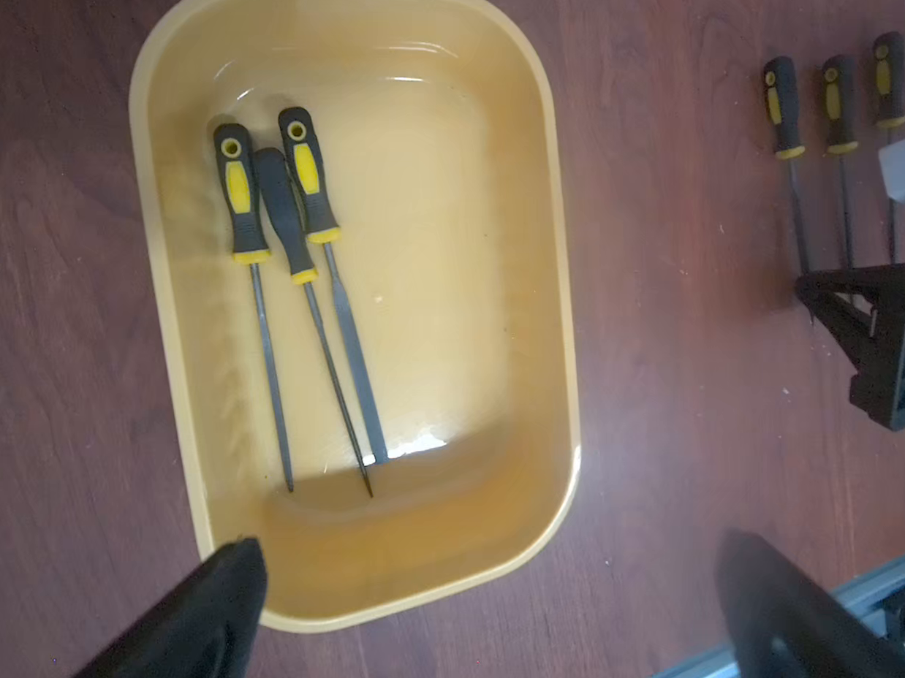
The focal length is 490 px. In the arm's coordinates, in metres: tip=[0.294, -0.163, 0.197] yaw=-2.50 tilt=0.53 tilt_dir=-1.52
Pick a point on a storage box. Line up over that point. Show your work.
Storage box: at (457, 281)
Going straight down, the gripper lands at: (393, 358)
Gap right in the image ≈ 0.037 m
Gap up in the image ≈ 0.040 m
Image right, in the arm's axes = (cos(yaw), sin(yaw)) = (cos(-2.50), sin(-2.50)) = (-0.801, -0.598)
Image up, in the arm's axes = (-sin(yaw), cos(yaw)) = (0.598, -0.801)
Move = gap right × image right + gap up × image up = 0.037 × (-0.801, -0.598) + 0.040 × (0.598, -0.801) = (-0.006, -0.054) m
Goal = tip + move = (0.294, -0.163) + (-0.006, -0.054) = (0.288, -0.217) m
Length of the move = √((-0.006)² + (-0.054)²) = 0.054 m
Lined up before moving (within 0.02 m)? 0.054 ≥ 0.02, so no
